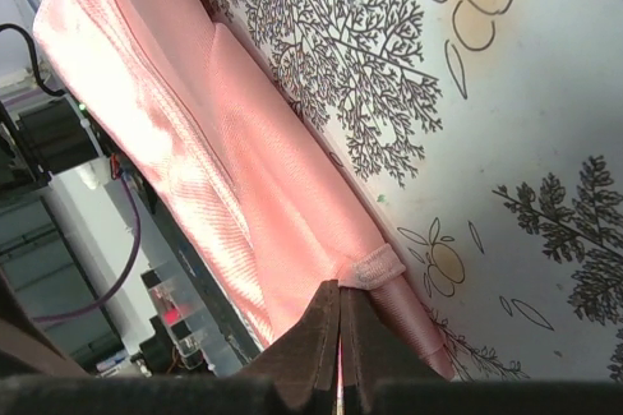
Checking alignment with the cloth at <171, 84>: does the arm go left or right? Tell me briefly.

Should be left.

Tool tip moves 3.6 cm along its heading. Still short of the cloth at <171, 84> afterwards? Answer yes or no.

yes

